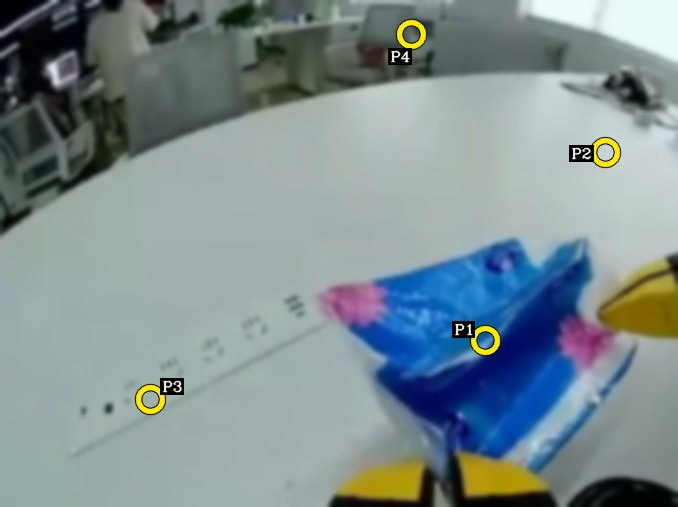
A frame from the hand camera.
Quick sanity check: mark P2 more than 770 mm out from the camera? No
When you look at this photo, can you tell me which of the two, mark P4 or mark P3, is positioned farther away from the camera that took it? Mark P4 lies farther out.
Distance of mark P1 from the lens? About 121 mm.
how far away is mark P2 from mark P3 roughly 756 mm
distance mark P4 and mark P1 Estimated: 2872 mm.
